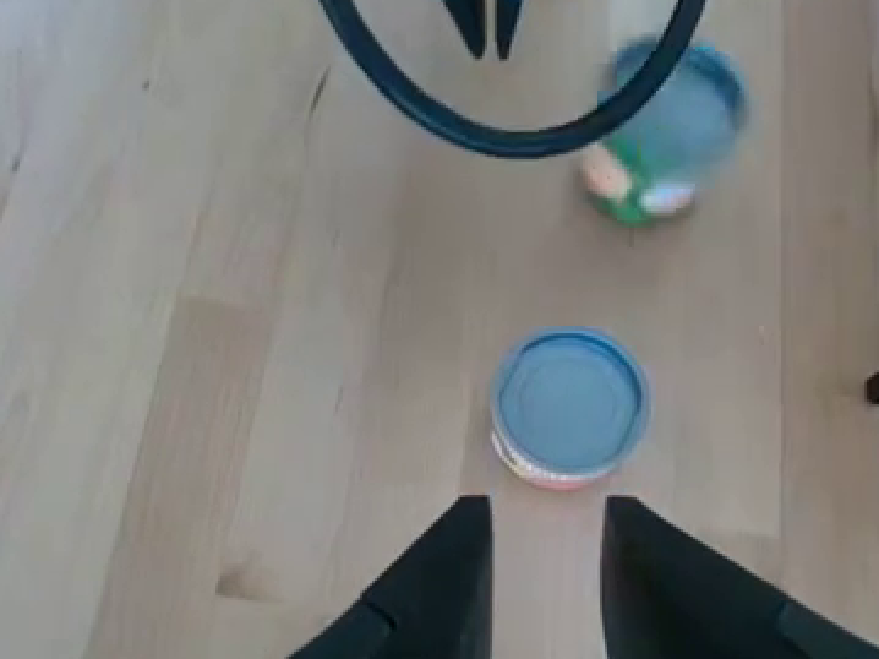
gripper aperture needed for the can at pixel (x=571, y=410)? 6.4 centimeters.
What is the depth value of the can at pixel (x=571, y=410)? 32.7 centimeters.
